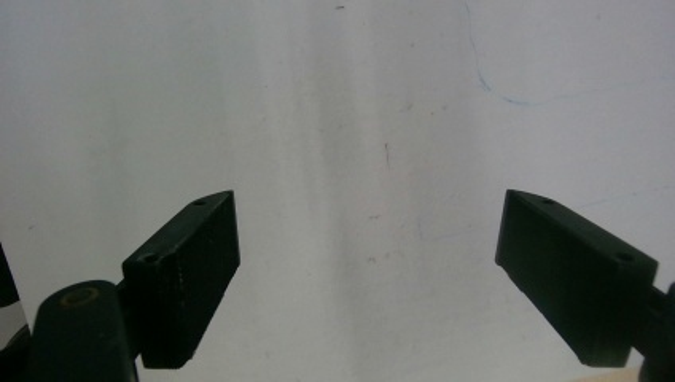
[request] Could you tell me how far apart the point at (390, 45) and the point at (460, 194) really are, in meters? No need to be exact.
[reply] About 0.10 m apart.
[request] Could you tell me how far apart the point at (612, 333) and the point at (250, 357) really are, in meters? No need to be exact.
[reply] About 0.20 m apart.
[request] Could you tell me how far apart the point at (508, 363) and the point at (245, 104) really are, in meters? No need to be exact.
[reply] About 0.24 m apart.
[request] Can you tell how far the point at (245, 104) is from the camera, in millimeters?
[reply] The point at (245, 104) sits about 200 mm away.
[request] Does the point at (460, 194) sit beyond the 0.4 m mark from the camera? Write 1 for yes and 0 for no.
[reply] 0
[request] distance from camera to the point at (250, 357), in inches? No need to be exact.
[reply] About 9 in.
